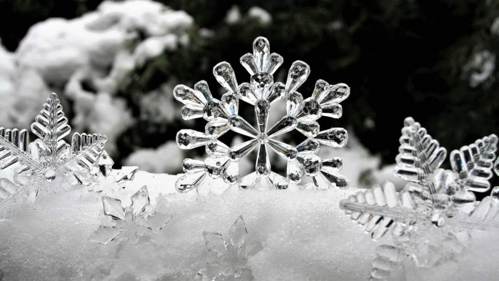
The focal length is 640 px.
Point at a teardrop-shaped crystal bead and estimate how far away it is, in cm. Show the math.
Pixel: (261, 53)
Edge pixels: (260, 36), (262, 71)
Size in pixels = √((262 − 260)² + (71 − 36)²) = 35 px
Actual size ≈ 2.0 cm
Distance from the camera = focal length × actual size / size in pixels = 640 × 2.0 / 35 = 36.6 cm
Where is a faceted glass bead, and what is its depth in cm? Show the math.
Pixel: (191, 138)
Edge pixels: (176, 138), (211, 138)
Size in pixels = 211 − 176 = 35 px
Actual size ≈ 1.9 cm
Distance from the camera = focal length × actual size / size in pixels = 640 × 1.9 / 35 = 34.7 cm
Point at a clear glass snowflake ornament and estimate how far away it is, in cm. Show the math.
Pixel: (262, 132)
Edge pixels: (176, 134), (343, 128)
Size in pixels = √((343 − 176)² + (134 − 128)²) = 167 px
Actual size ≈ 9.3 cm
Distance from the camera = focal length × actual size / size in pixels = 640 × 9.3 / 167 = 35.6 cm
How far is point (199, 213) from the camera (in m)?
0.348
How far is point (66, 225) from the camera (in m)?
0.348
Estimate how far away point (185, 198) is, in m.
0.360
